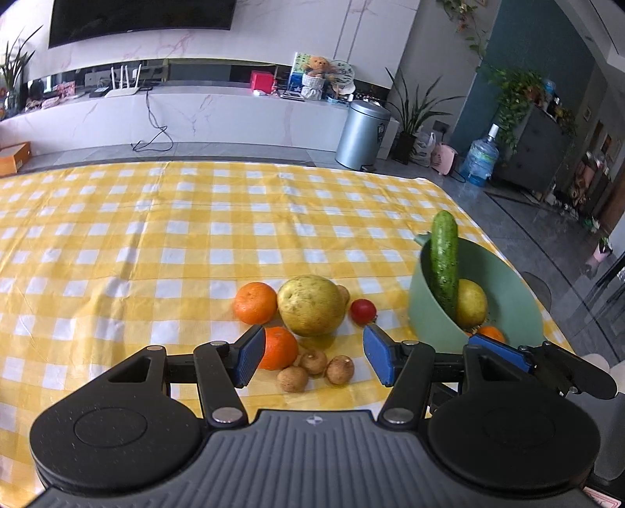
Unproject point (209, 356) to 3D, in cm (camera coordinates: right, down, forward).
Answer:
(-3.5, 3.2, 9.1)

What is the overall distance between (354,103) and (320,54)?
0.482 metres

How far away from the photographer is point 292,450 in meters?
0.050

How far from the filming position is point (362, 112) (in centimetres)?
148.3

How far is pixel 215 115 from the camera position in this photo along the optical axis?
57.48 inches

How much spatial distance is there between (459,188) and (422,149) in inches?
16.79

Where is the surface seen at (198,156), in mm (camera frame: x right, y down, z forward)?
(-620, -563, 1412)

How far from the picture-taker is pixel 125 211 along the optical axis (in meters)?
0.375

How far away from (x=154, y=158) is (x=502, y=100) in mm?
2837

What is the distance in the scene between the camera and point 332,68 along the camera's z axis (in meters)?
1.613

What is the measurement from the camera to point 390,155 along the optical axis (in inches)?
79.80

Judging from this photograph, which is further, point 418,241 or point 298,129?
point 298,129

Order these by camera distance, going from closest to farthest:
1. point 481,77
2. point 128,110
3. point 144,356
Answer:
point 144,356 → point 128,110 → point 481,77

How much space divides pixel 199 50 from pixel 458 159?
7.648ft

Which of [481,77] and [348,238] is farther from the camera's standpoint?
[481,77]

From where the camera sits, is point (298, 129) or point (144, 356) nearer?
point (144, 356)

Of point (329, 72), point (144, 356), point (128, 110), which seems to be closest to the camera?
point (144, 356)

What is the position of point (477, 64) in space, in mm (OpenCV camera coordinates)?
(1391, -1676, 1771)

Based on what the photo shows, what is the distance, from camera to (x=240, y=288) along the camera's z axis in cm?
29.6

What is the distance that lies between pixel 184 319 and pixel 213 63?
5.963ft

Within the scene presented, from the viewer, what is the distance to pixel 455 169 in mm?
2338

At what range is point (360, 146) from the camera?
1.609m

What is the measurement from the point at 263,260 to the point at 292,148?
154.4 cm
